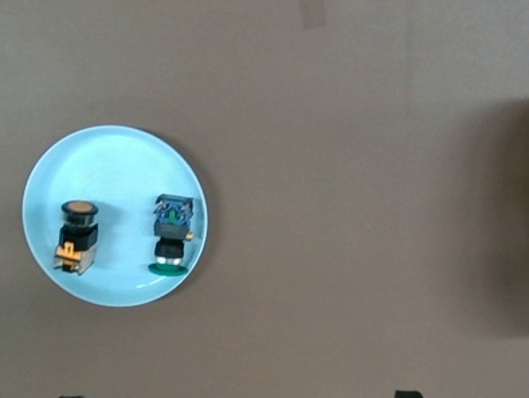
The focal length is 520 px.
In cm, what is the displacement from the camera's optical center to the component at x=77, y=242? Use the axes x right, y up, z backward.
-19.4, -3.3, -50.5
